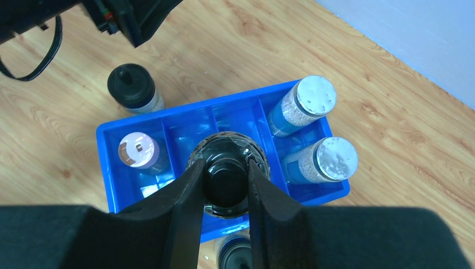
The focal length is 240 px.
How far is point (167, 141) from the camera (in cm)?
38.3
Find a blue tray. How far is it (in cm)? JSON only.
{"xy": [182, 124], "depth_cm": 42.6}
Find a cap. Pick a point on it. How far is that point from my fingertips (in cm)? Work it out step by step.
Where the fingertips would meet: at (225, 164), depth ≈ 14.9 cm
Cap: at (139, 148), depth ≈ 31.8 cm
Ahead = object depth - fingertip depth = 31.8 - 14.9 = 16.9 cm
Right of the fingertips ≈ -12.1 cm
Down from the fingertips ≈ 0.1 cm
Total distance = sqrt(ahead^2 + right^2 + down^2) = sqrt(16.9^2 + (-12.1)^2 + 0.1^2) = 20.8 cm
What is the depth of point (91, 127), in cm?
42.5
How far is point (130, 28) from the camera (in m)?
0.21
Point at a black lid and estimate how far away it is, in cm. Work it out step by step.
Position in the image: (131, 86)
Opposite edges: (118, 67), (144, 105)
Apparent size = sqrt((144 - 118)^2 + (105 - 67)^2) = 46 px
Actual size ≈ 6.5 cm
Depth = focal length * actual size / apparent size = 240 * 6.5 / 46 = 33.9 cm
